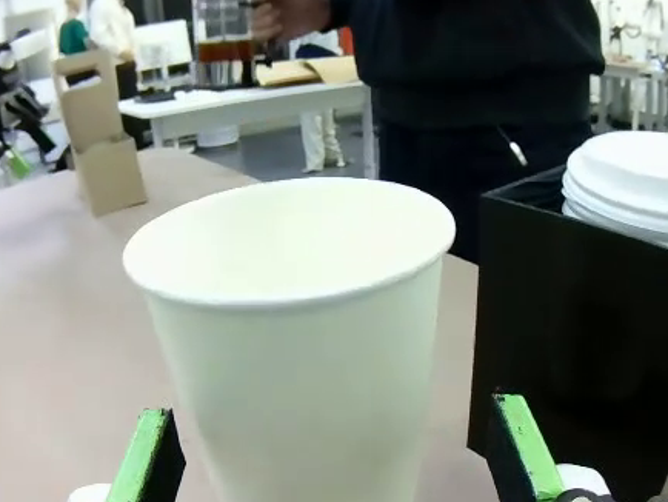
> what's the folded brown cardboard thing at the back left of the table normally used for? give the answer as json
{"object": "cardboard carrier", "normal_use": "carrying drinks"}
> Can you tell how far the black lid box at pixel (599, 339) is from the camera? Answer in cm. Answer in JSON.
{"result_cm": 20}
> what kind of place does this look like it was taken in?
it looks like an indoor workspace or lab, with tables and people in the background.
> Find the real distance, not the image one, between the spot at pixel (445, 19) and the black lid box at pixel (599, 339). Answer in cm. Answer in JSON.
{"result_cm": 47}
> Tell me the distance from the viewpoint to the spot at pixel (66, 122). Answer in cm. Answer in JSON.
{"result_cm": 75}
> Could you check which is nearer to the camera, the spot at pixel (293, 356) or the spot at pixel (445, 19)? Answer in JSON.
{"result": "spot at pixel (293, 356)"}
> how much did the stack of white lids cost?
i can't tell what the lids cost from a photo.
